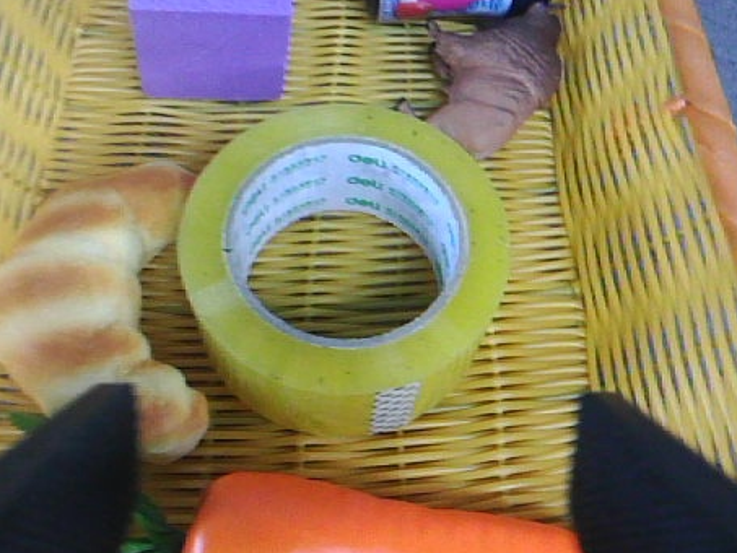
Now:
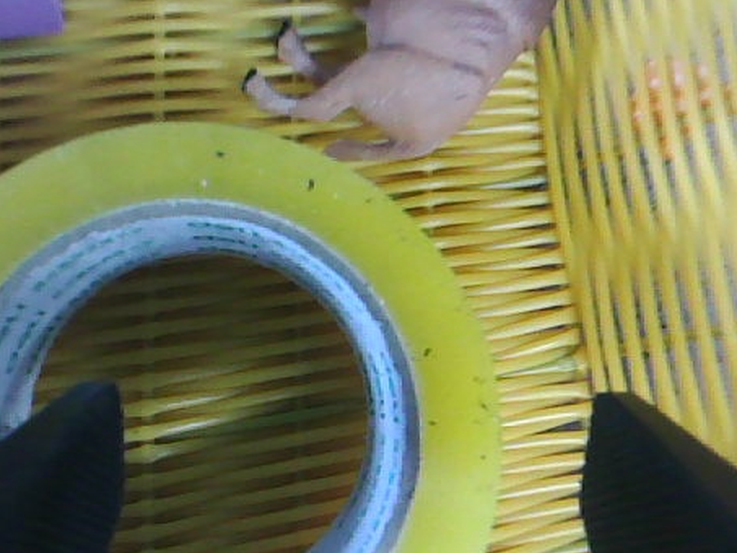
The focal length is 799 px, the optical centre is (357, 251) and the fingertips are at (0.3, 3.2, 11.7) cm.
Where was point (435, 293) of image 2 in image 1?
[477, 185]
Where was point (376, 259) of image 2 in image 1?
[447, 167]
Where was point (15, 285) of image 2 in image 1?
[264, 169]
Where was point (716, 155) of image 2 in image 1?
[648, 152]
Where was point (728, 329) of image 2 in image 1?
[658, 244]
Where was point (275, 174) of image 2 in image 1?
[397, 127]
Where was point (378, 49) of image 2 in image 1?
[454, 102]
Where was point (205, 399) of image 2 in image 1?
[343, 289]
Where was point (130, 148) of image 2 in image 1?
[324, 112]
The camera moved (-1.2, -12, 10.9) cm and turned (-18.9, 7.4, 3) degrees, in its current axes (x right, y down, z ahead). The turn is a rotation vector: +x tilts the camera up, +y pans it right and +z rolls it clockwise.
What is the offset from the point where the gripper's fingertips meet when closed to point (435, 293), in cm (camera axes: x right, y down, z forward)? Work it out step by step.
In image 1: (477, 185)
Lens distortion: small
Corrected for the turn = (477, 185) rotated by (18.9, -7.4, -3) degrees = (367, -100)
Disparity in y = -100 − 293 = -393 px
Pixels from centre = -100 − 251 = -351 px
Depth = (focal length × move down − pixels from centre × move ahead) / disparity = (799 × (-12) − (-351) × 10.9) / (-393) = (-9588 − (-3825.9)) / (-393) = -5762.1 / (-393) = 14.7 cm
Right of the camera = (x − centre x) × depth / focal length = (435 − 357) × 14.7 / 799 = 1.4 cm
Down from the camera = (y − centre y) × depth / focal length = (293 − 251) × 14.7 / 799 = 0.8 cm
From the fingertips = (right, down, depth) − fingertips = (1.4, 0.8, 14.7) − (0.3, 3.2, 11.7) = (1.1, -2.4, 3.0) cm
Between the fingers? no
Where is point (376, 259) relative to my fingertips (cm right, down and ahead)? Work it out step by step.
In image 1: (447, 167)
Lens distortion: small
Corrected for the turn = (447, 167) rotated by (18.9, -7.4, -3) degrees = (334, -121)
Disparity in y = -121 − 259 = -380 px
Pixels from centre = -121 − 251 = -372 px
Depth = (focal length × move down − pixels from centre × move ahead) / disparity = (799 × (-12) − (-372) × 10.9) / (-380) = (-9588 − (-4054.8)) / (-380) = -5533.2 / (-380) = 14.6 cm
Right of the camera = (x − centre x) × depth / focal length = (376 − 357) × 14.6 / 799 = 0.3 cm
Down from the camera = (y − centre y) × depth / focal length = (259 − 251) × 14.6 / 799 = 0.1 cm
From the fingertips = (right, down, depth) − fingertips = (0.3, 0.1, 14.6) − (0.3, 3.2, 11.7) = (0.0, -3.1, 2.9) cm
Between the fingers? no
